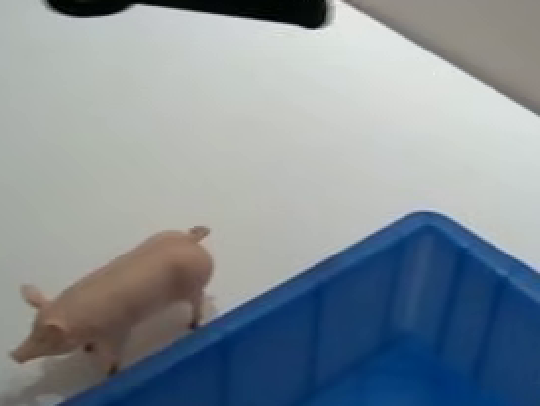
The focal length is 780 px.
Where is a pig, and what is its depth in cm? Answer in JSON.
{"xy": [167, 272], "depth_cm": 34.3}
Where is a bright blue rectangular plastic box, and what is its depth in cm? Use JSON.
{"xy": [372, 391], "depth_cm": 35.0}
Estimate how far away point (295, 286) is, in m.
0.300
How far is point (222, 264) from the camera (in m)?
0.418
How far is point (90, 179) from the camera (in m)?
0.458
